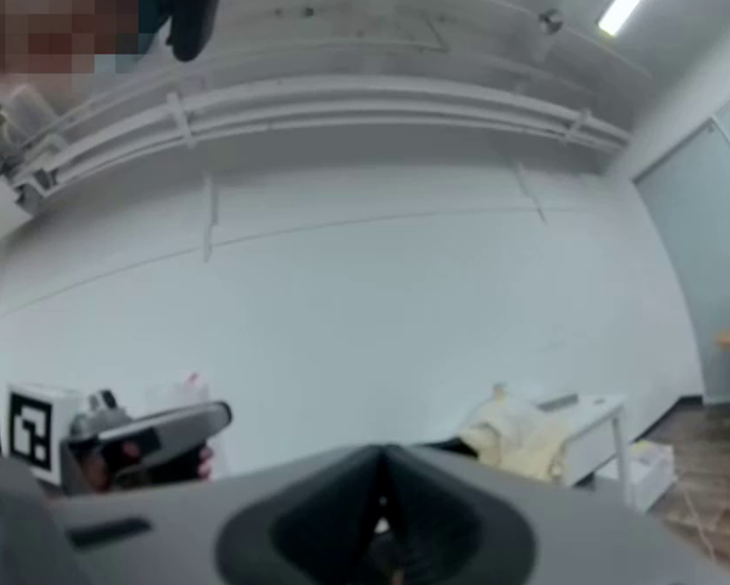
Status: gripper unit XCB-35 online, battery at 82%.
Which of the spot at x=398, y=368 and the cream clothing at x=526, y=435 is at the greater distance from the camera? Answer in JSON.
Answer:
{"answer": "spot at x=398, y=368"}
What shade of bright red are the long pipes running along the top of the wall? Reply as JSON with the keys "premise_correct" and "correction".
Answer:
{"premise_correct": false, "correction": "The long pipes are white or pale grey, not bright red."}
I want to know how far the spot at x=207, y=181 is from the camera. I need it in feet. Answer in JSON.
Answer:
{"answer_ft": 5.6}
How far would I have to move to get from the spot at x=286, y=107 to the cream clothing at x=526, y=435 in a straight line? I need it in feet. Answer in JSON.
Answer:
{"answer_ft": 6.2}
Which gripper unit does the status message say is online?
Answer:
XCB-35
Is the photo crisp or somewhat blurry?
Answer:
Somewhat blurry
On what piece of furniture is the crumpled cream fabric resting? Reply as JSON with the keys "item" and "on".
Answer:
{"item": "crumpled cream fabric", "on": "white table"}
